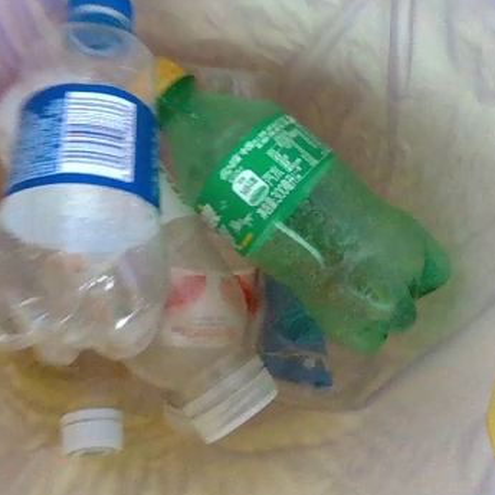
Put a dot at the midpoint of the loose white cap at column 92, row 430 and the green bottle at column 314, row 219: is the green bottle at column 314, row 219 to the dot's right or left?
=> Right
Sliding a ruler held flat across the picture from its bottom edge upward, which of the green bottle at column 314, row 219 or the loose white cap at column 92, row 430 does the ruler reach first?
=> The loose white cap
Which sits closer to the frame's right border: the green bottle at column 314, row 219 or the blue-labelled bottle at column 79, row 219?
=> The green bottle
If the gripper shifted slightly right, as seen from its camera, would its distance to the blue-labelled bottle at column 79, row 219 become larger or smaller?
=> Larger
